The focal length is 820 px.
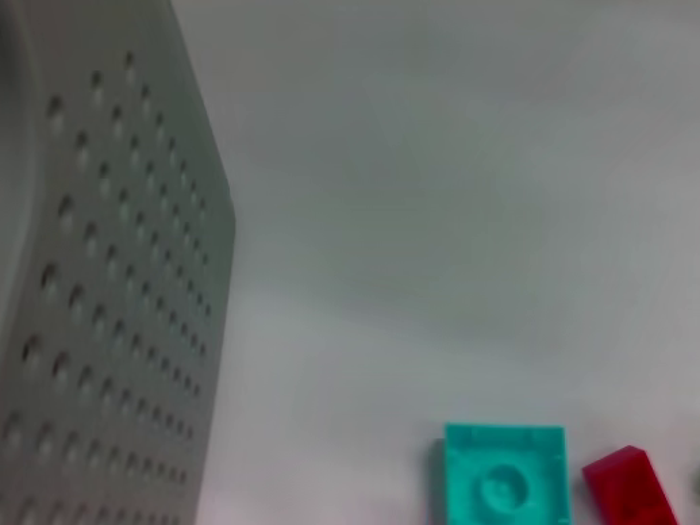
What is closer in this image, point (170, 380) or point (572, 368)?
point (170, 380)

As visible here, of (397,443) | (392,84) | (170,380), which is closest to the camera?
(170,380)

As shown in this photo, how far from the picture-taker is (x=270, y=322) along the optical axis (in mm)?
240

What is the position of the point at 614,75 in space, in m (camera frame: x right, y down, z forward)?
(0.083, -0.059, 0.262)

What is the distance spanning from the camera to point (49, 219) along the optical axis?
0.361ft

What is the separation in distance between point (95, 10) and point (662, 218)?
7.25 inches

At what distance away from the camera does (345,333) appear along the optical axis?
0.784 feet

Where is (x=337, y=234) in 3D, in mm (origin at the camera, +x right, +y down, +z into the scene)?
(-4, -8, 248)

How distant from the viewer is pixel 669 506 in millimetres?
214

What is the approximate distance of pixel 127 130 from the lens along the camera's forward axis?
5.43 inches

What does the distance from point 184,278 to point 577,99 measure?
144 millimetres

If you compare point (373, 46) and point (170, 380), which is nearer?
point (170, 380)

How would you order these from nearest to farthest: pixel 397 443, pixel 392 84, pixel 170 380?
pixel 170 380 < pixel 397 443 < pixel 392 84

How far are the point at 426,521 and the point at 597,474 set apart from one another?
0.046 metres

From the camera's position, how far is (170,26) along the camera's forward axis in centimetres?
15.8

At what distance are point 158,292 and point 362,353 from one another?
87 millimetres

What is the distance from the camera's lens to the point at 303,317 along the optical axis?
24.1cm

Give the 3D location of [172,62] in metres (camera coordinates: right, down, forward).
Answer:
(-0.035, -0.039, 0.161)

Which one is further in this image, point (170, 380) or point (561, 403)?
point (561, 403)

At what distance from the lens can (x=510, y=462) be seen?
8.62 inches

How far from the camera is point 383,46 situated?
268mm

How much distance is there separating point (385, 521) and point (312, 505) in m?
0.020
